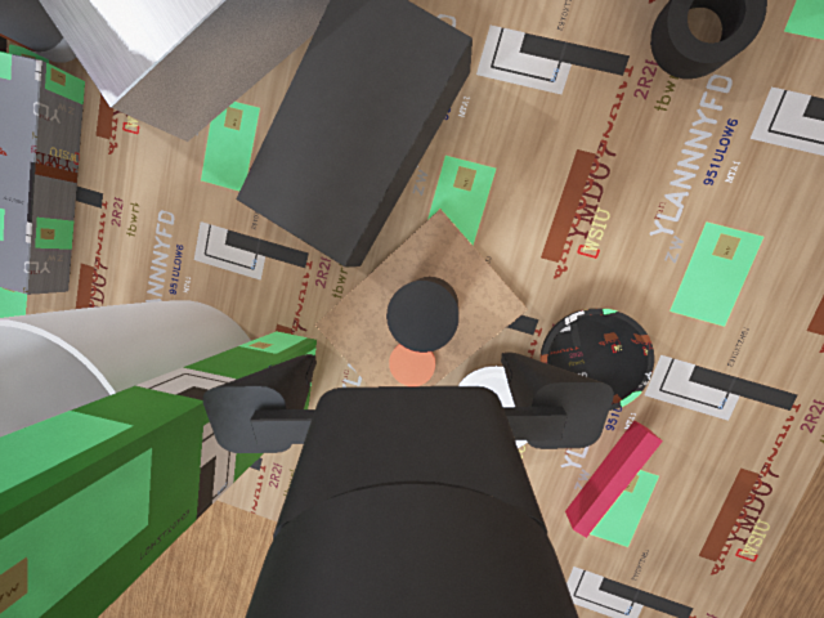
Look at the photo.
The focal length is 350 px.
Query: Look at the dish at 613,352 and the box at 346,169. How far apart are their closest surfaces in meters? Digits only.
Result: 0.145
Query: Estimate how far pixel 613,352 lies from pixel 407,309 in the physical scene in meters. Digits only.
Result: 0.165
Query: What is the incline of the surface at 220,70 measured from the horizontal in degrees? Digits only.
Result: 90
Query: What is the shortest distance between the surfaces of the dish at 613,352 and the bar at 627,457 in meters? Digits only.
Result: 0.028
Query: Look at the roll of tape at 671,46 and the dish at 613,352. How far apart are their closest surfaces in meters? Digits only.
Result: 0.160
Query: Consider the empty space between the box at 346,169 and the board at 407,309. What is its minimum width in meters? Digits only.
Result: 0.010
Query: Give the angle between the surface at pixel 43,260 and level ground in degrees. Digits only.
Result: 90
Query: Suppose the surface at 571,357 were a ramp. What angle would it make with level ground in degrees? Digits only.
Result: 0
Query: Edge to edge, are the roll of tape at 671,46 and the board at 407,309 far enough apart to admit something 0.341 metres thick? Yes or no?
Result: No
